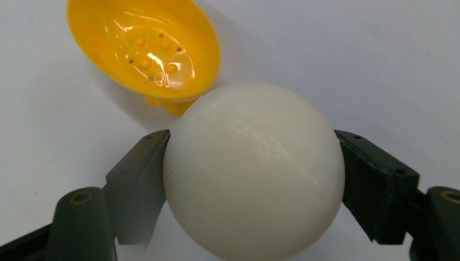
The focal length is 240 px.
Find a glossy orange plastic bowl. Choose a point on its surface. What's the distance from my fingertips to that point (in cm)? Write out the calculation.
Where the fingertips would meet: pixel (248, 144), depth ≈ 11.2 cm
Glossy orange plastic bowl: pixel (144, 46), depth ≈ 17.6 cm
Forward = object depth − fingertip depth = 17.6 − 11.2 = 6.4 cm
Right of the fingertips ≈ -7.2 cm
Down from the fingertips ≈ -6.9 cm
Total distance = √(forward² + right² + down²) = √(6.4² + (-7.2)² + (-6.9)²) = 11.8 cm
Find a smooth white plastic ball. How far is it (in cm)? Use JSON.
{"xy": [253, 172], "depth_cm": 7.1}
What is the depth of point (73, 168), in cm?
19.0
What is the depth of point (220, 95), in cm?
8.1
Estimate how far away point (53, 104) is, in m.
0.206
